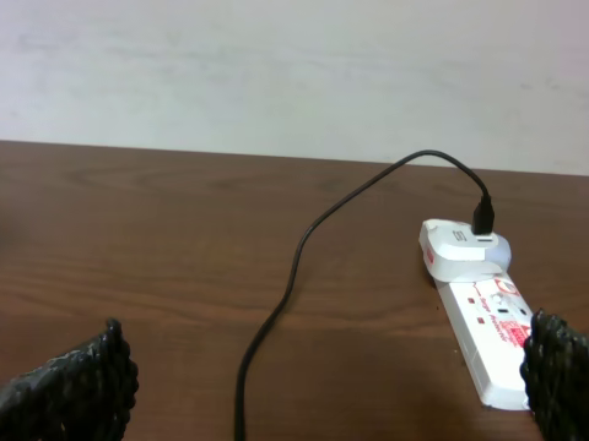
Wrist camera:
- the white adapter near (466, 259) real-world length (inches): 6.0
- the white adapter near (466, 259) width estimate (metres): 0.061
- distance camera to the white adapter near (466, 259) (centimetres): 32.9
